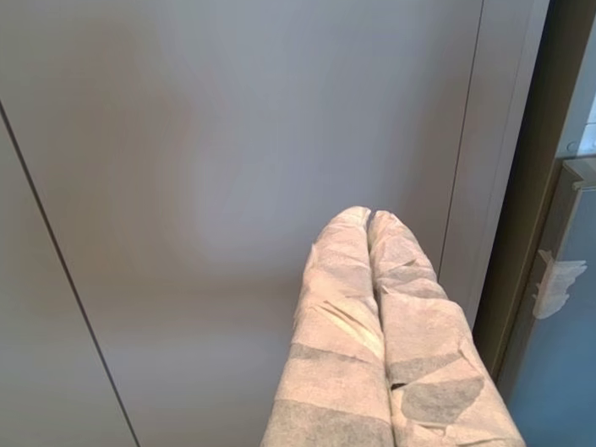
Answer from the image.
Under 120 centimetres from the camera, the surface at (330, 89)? yes
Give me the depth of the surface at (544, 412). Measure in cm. 81.3 centimetres
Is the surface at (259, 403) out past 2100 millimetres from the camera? no
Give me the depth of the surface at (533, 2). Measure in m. 0.543 metres
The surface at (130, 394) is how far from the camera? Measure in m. 0.817 metres
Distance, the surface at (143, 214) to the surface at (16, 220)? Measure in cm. 13.4 centimetres
